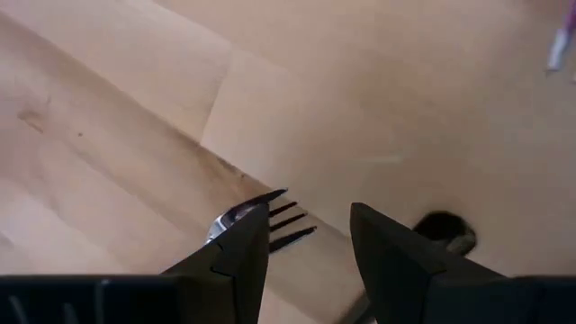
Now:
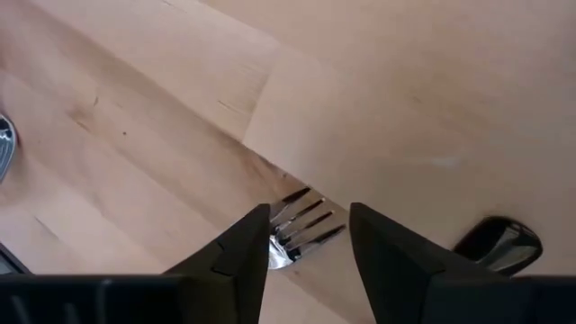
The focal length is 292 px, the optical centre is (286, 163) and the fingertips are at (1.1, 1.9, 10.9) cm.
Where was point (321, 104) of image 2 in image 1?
[277, 106]
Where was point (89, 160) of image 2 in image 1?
[44, 162]
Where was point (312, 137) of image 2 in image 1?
[269, 138]
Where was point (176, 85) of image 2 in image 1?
[131, 85]
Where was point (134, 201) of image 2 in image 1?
[94, 204]
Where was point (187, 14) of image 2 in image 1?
[140, 13]
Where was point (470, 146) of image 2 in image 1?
[414, 146]
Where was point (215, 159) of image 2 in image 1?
[174, 161]
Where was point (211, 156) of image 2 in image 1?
[169, 157]
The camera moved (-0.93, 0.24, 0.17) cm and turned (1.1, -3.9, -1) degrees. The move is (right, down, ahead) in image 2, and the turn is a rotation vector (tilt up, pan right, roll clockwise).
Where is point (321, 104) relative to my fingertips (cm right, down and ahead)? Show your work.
In image 1: (277, 106)
Lens distortion: small
Corrected for the turn = (277, 106) rotated by (-1.1, 3.9, 1) degrees = (298, 112)
Parallax in x = 298 - 321 = -23 px
Pixels from centre = 298 - 286 = 12 px
Depth = (focal length · move right - pixels from centre · move ahead) / parallax = (292 · (-0.93) - 12 · 0.17) / (-23) = (-271.56 - 2.04) / (-23) = -273.6 / (-23) = 11.9 cm
Right of the camera = (x - centre x) · depth / focal length = (321 - 286) · 11.9 / 292 = 1.4 cm
Down from the camera = (y - centre y) · depth / focal length = (104 - 163) · 11.9 / 292 = -2.4 cm
From the fingertips = (right, down, depth) - fingertips = (1.4, -2.4, 11.9) - (1.1, 1.9, 10.9) = (0.3, -4.3, 1.0) cm
If I closed now, would that point be between the fingertips? no
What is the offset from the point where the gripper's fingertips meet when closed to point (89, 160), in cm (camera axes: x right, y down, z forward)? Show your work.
In image 1: (44, 162)
Lens distortion: small
Corrected for the turn = (44, 162) rotated by (-1.1, 3.9, 1) degrees = (76, 164)
Parallax in x = 76 - 89 = -13 px
Pixels from centre = 76 - 286 = -210 px
Depth = (focal length · move right - pixels from centre · move ahead) / parallax = (292 · (-0.93) - (-210) · 0.17) / (-13) = (-271.56 - (-35.7)) / (-13) = -235.86 / (-13) = 18.1 cm
Right of the camera = (x - centre x) · depth / focal length = (89 - 286) · 18.1 / 292 = -12.2 cm
Down from the camera = (y - centre y) · depth / focal length = (160 - 163) · 18.1 / 292 = -0.2 cm
From the fingertips = (right, down, depth) - fingertips = (-12.2, -0.2, 18.1) - (1.1, 1.9, 10.9) = (-13.3, -2.1, 7.2) cm
If I closed now, would that point be between the fingertips? no
